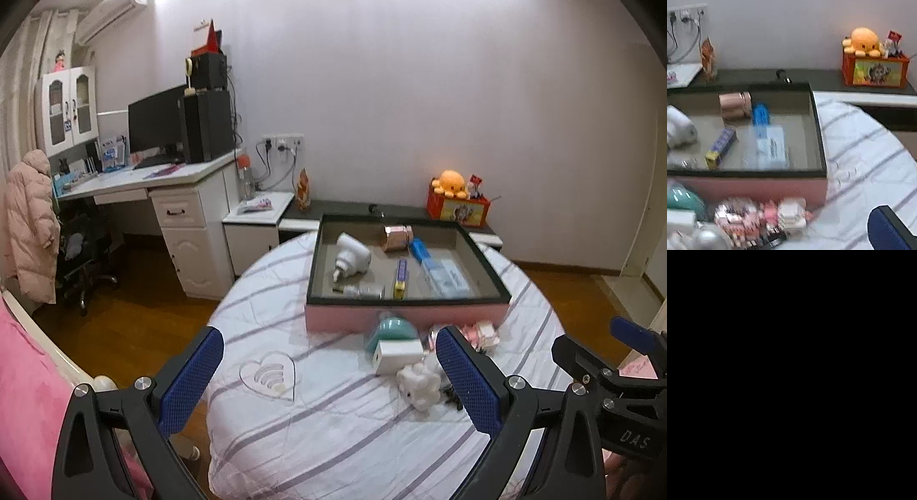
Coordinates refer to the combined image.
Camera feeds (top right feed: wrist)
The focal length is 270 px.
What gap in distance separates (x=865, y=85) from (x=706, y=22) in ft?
3.005

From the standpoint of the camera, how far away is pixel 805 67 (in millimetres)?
1495

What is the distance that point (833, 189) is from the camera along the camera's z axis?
0.346 metres

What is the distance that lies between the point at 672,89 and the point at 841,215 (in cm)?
38.3

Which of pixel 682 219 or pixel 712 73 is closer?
pixel 682 219

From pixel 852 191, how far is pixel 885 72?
1.063 m

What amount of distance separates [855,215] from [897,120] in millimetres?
1039

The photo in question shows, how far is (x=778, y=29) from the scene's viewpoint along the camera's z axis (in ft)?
4.531

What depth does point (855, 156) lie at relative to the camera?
0.399 m

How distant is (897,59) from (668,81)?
1145mm

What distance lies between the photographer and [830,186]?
352 mm

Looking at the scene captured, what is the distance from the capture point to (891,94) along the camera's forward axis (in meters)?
1.252

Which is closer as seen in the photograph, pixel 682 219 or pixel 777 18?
pixel 682 219

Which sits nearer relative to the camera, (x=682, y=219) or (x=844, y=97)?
(x=682, y=219)

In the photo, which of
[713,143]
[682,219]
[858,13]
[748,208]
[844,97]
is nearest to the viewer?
[682,219]

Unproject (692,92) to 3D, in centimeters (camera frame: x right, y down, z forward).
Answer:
(-18.9, -6.4, 48.7)

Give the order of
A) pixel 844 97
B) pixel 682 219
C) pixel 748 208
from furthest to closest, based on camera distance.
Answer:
pixel 844 97
pixel 748 208
pixel 682 219

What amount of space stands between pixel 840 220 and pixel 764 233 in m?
0.092

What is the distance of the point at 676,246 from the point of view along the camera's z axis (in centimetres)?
21.9

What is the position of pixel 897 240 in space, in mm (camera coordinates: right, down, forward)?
(39, 40, 84)

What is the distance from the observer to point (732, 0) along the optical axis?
1.289 metres

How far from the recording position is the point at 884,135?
44.4cm

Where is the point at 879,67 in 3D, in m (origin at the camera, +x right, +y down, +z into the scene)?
(0.434, -0.283, 1.258)
